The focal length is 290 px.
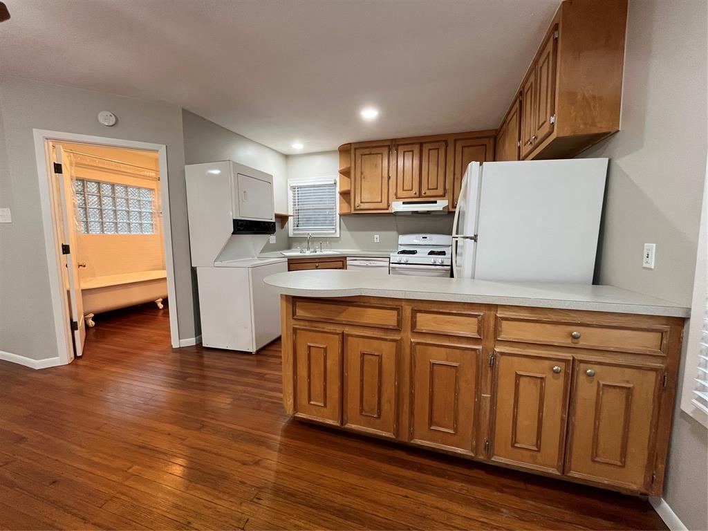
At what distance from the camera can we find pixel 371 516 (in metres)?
1.22

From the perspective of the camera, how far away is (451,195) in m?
3.71

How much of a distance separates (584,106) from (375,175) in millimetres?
2640

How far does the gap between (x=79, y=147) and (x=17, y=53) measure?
1.79m

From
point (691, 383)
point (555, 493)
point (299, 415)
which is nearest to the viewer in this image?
point (691, 383)

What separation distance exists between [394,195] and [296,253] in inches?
63.1

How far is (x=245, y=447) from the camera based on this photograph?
63.9 inches

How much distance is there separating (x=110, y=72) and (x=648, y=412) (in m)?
3.89

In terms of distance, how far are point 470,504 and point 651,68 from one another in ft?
7.01

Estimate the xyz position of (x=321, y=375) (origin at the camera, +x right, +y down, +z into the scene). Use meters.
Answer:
(-0.18, 0.63, 1.67)

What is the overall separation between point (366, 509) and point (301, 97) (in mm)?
2986

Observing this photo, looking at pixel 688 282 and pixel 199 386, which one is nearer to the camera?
pixel 688 282

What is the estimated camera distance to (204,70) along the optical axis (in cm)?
222

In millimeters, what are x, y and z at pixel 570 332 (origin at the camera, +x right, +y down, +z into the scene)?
(948, 296, 1275)

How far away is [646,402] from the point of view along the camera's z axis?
47.9 inches

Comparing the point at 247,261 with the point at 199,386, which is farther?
the point at 247,261

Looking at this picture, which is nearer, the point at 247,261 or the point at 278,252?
the point at 247,261

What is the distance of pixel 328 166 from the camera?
447 centimetres

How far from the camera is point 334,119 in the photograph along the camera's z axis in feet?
10.4

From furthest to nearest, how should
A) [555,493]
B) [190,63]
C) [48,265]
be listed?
[48,265] > [190,63] > [555,493]

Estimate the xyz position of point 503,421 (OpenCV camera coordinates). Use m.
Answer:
(0.72, 0.75, 1.39)

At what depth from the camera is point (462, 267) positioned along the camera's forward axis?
193cm

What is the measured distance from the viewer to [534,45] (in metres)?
1.91
